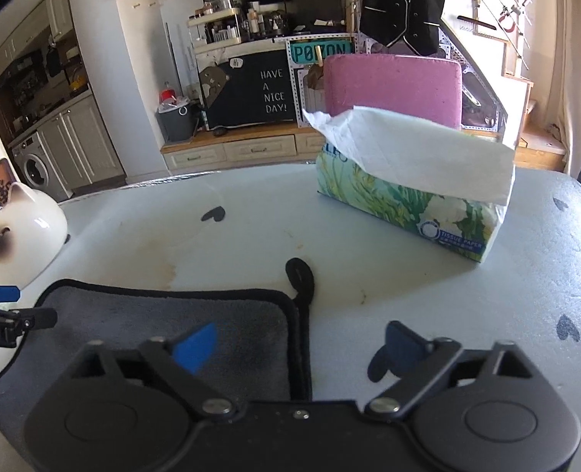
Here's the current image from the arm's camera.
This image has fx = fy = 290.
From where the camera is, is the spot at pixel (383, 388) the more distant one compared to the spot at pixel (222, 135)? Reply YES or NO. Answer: NO.
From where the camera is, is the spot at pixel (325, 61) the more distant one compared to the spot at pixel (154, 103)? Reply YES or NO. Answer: NO.
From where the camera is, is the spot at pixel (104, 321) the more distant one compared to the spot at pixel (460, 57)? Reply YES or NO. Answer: NO.
